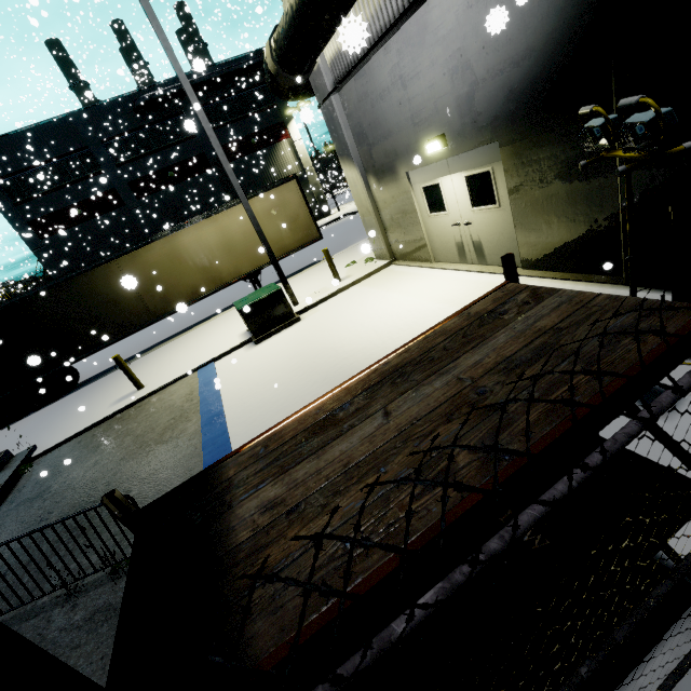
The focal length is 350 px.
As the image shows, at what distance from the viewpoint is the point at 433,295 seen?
26.0 feet

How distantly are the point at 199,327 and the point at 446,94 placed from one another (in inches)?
462

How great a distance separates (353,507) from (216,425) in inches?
237

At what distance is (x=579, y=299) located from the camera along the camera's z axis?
1744 millimetres

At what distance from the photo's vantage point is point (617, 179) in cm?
488

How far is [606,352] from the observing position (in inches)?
53.6

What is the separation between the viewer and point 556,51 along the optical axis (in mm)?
4719

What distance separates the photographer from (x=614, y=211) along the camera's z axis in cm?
511

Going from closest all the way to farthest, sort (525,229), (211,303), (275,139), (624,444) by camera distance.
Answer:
1. (624,444)
2. (525,229)
3. (211,303)
4. (275,139)

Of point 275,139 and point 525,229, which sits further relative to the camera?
point 275,139

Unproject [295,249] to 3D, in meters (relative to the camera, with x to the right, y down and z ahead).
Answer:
(-2.19, -4.16, 15.05)

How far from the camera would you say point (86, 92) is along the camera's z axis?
7.22 metres

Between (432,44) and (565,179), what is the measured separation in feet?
11.5

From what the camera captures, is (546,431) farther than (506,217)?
No

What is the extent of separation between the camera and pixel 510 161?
6.15 meters

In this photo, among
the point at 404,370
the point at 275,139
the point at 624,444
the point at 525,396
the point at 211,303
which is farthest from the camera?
the point at 275,139

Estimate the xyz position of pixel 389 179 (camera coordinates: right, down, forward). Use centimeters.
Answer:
(121, -458, 955)

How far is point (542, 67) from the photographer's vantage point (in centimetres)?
496

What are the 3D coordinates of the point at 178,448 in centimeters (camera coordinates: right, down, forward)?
(-310, 192, 642)

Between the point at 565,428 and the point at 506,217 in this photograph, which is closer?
the point at 565,428

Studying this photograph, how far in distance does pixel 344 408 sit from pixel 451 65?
7176mm

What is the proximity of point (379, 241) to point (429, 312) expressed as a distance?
5.03 m

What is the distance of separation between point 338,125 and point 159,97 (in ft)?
86.6
